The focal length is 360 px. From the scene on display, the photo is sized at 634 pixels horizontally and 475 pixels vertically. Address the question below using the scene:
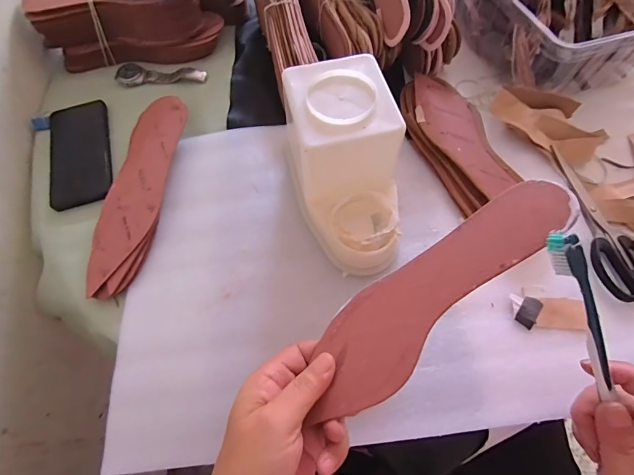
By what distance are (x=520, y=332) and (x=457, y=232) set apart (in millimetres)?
150

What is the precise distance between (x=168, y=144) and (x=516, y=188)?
0.39 metres

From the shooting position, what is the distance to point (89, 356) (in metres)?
0.58

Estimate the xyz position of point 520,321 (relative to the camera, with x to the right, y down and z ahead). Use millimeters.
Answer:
(199, 82, 352)

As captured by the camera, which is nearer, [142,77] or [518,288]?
[518,288]

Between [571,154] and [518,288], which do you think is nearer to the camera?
[518,288]

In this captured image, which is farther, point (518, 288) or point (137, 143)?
point (137, 143)

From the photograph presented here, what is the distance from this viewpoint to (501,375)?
13.03 inches

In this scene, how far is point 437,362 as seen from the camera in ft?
1.10

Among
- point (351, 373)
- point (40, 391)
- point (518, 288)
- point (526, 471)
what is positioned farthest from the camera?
point (40, 391)

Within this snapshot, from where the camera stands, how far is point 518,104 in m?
0.44

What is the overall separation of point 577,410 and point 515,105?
13.31 inches

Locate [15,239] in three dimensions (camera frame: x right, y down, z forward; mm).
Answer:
(-394, 2, 472)

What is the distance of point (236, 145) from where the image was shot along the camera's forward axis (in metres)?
0.46

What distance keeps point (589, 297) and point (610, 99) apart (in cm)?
40.5

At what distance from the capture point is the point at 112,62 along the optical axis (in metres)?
0.55

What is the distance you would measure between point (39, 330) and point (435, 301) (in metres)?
0.53

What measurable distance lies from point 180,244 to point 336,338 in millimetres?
214

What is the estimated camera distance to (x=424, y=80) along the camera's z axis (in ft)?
1.57

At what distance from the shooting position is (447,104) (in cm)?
46.0

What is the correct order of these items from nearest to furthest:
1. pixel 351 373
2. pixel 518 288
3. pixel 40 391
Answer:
pixel 351 373 < pixel 518 288 < pixel 40 391

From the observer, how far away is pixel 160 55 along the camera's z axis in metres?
0.53

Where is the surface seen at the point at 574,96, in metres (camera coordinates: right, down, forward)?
(0.354, -0.195, 0.497)
